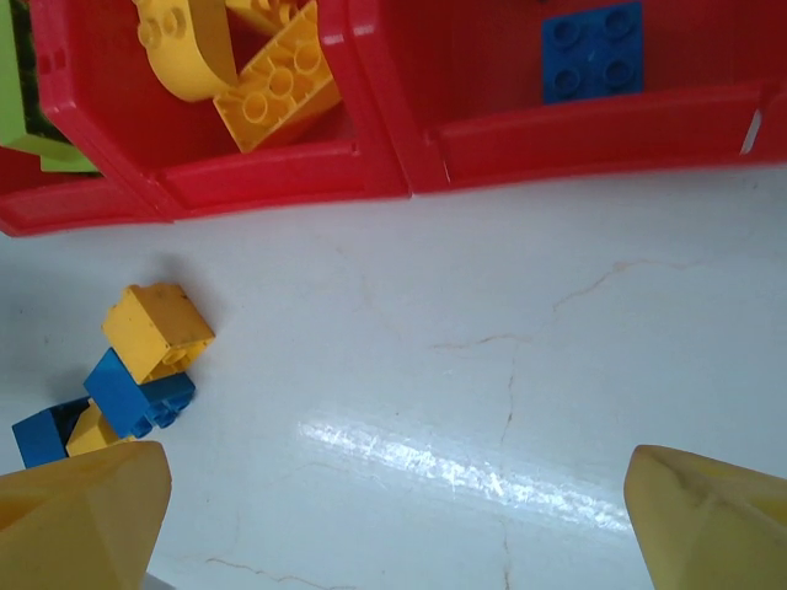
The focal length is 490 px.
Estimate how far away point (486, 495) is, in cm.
21.2
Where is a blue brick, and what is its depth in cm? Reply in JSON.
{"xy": [594, 48], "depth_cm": 16.1}
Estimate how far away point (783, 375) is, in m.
0.168
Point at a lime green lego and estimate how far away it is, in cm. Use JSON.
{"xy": [28, 132], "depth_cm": 20.8}
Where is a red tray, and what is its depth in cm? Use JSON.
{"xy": [451, 66], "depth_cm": 19.3}
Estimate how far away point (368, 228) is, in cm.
22.2
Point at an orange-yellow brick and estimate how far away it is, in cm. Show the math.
Pixel: (285, 89)
Edge pixels: (257, 54), (317, 116)
Span in pixels = √((317 - 257)² + (116 - 54)²) = 86 px
Physical span ≈ 3.7 cm
Distance = focal length × physical span / span in pixels = 490 × 3.7 / 86 = 21.1 cm
